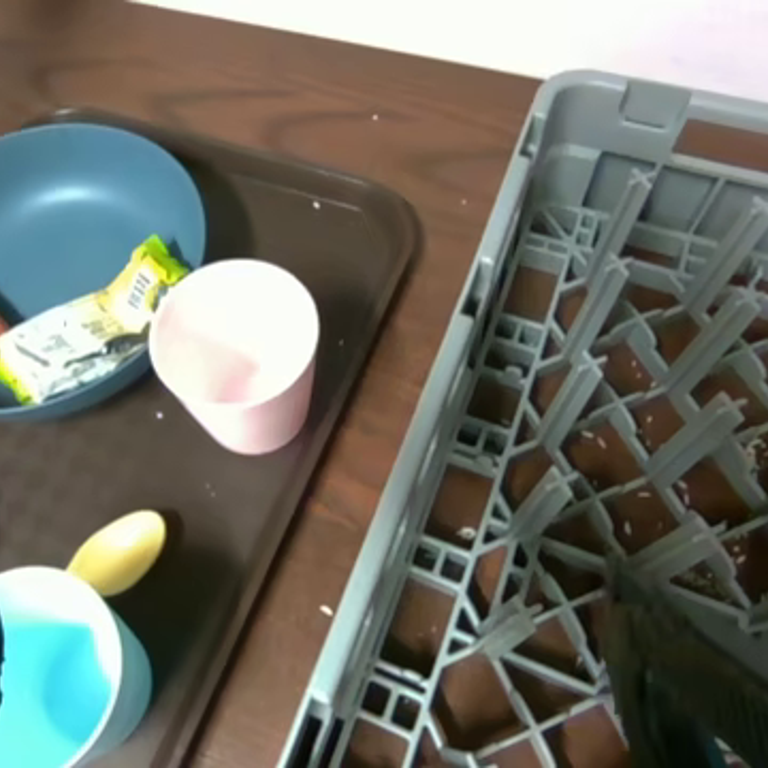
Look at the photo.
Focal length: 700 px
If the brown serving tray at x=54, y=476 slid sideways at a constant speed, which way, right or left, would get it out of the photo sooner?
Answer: left
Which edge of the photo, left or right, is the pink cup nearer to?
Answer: left
